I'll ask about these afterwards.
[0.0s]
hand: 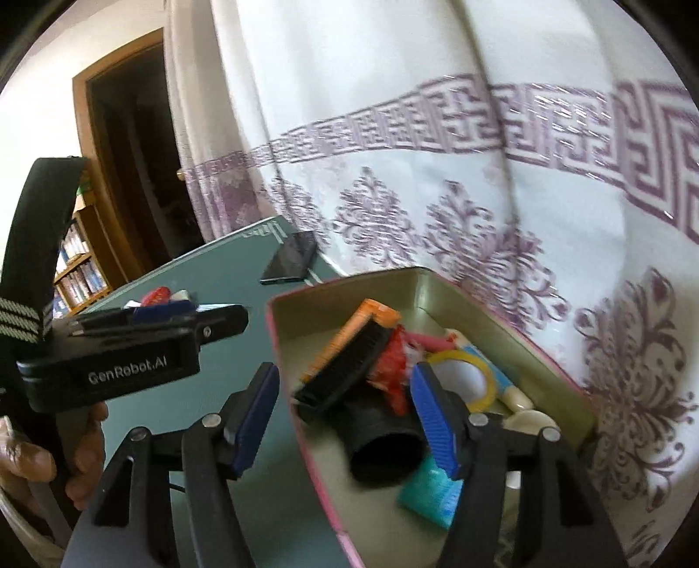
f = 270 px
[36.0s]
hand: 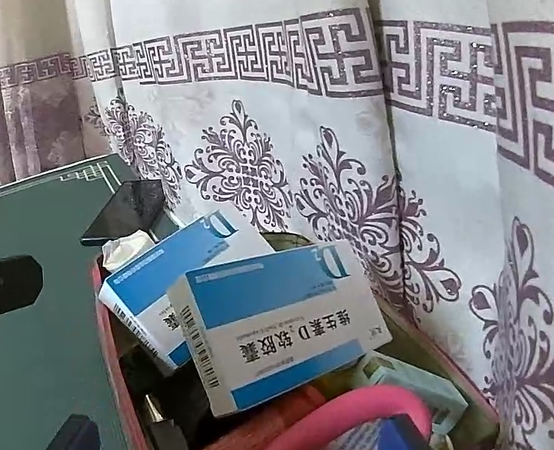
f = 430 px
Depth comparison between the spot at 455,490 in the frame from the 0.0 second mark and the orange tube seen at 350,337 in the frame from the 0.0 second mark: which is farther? The orange tube seen at 350,337 in the frame from the 0.0 second mark
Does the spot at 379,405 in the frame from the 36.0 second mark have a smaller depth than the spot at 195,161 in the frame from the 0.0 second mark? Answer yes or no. Yes
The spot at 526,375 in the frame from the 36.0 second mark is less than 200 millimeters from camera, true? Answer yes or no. Yes
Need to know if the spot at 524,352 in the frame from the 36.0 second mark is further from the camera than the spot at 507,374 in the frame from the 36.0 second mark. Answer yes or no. No
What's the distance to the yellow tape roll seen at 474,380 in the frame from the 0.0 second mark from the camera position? 165 millimeters
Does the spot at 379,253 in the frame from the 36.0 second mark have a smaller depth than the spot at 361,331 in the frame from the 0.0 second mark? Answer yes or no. No
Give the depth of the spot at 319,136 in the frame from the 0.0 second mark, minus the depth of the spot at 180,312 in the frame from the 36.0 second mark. 101 millimeters
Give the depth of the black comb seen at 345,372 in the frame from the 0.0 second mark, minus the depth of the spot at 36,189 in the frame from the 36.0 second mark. -428 millimeters
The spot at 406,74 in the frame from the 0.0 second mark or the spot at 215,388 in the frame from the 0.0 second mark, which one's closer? The spot at 406,74 in the frame from the 0.0 second mark
